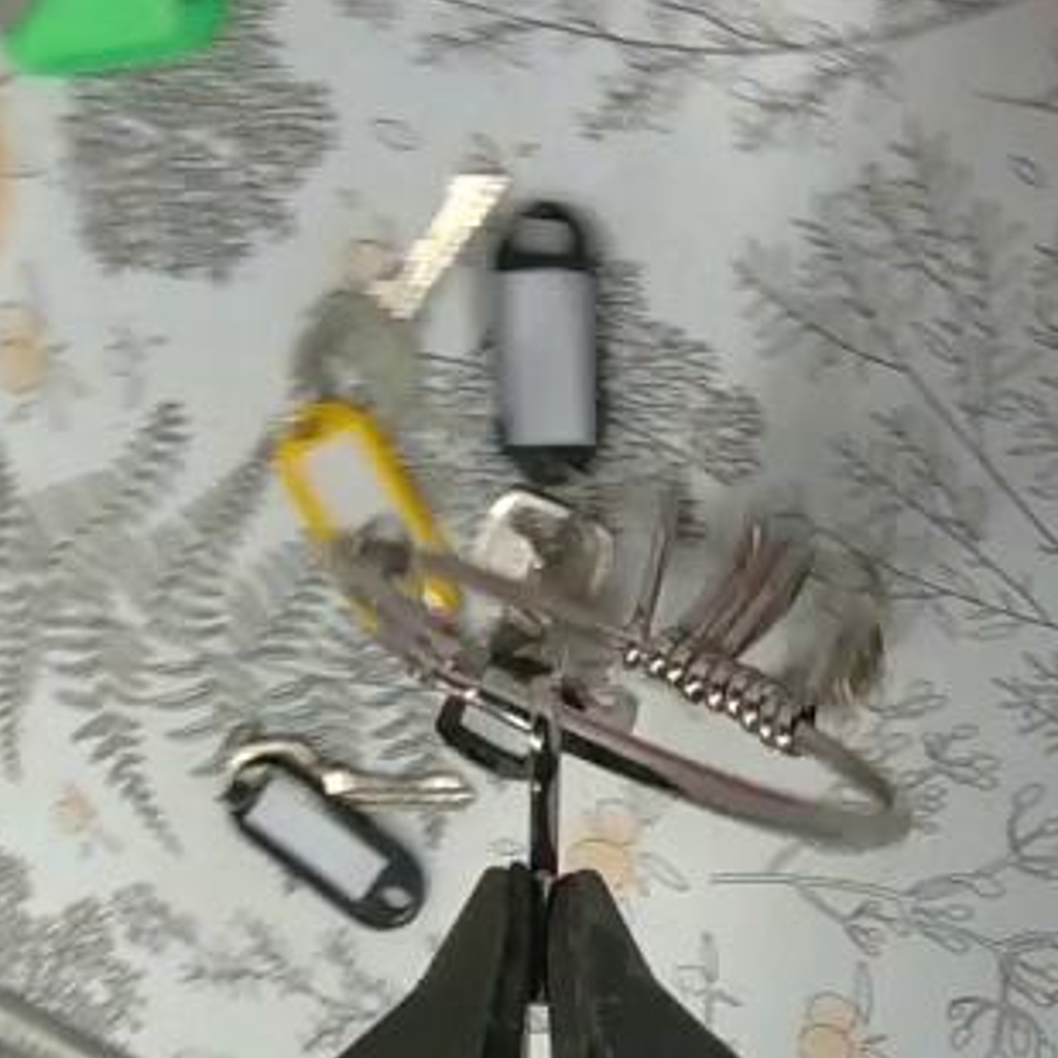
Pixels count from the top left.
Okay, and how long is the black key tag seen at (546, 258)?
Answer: I'd put the black key tag seen at (546, 258) at 46 millimetres.
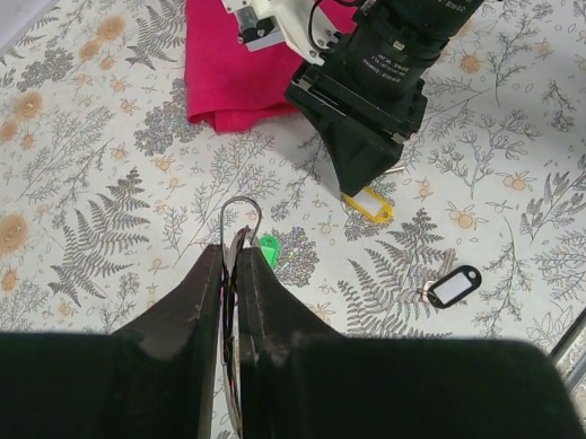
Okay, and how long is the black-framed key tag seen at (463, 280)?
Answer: I'd put the black-framed key tag seen at (463, 280) at 49 millimetres.
